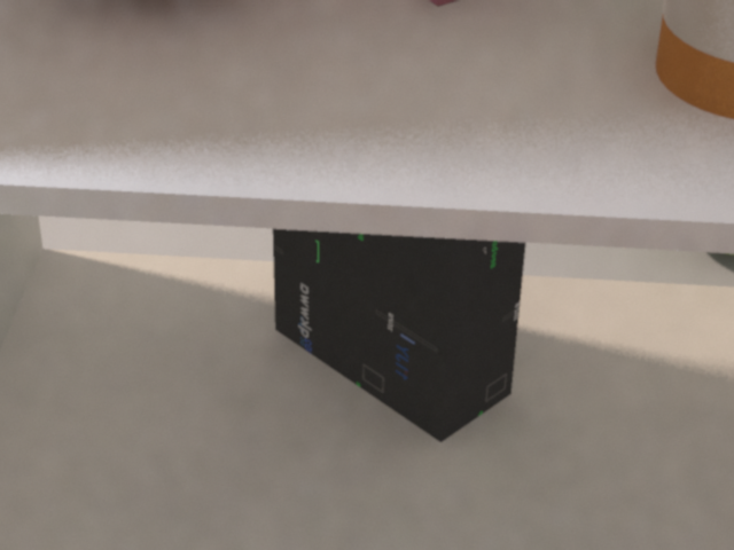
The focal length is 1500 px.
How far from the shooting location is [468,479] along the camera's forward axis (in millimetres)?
563

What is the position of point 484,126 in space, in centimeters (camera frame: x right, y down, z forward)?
(2.8, -3.5, 35.8)

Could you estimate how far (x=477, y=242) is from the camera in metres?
0.53

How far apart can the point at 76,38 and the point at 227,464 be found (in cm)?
22.3

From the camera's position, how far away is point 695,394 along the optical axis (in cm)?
60.4

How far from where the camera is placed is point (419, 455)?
57.3 centimetres

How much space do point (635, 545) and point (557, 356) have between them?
0.349ft

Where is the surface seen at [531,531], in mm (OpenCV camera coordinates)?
(59, 92, 542)

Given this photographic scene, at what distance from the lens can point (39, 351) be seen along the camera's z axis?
61.9 cm

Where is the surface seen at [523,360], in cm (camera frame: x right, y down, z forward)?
(6.4, 3.5, 61.9)

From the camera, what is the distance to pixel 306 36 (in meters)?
0.39

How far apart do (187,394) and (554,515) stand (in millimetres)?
154

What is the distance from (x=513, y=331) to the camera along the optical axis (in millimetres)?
579

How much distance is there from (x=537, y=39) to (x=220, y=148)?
9.6 centimetres

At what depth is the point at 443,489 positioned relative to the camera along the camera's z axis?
0.56 metres

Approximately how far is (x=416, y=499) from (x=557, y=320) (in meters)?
0.12

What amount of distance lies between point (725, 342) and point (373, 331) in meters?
0.16

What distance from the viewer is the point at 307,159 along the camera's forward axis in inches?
13.56
